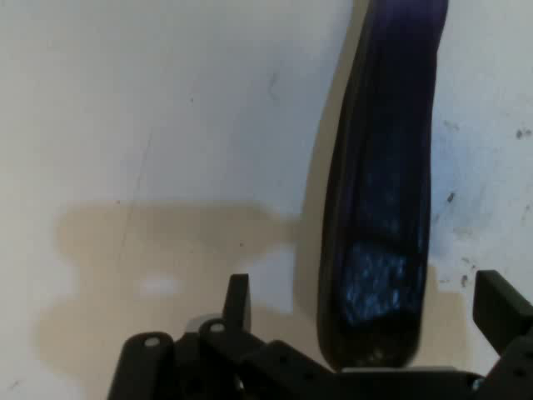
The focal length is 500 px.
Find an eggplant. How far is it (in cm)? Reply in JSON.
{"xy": [378, 197], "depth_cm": 18.6}
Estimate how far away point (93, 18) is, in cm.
22.6
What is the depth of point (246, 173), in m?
0.23
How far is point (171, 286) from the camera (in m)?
0.23
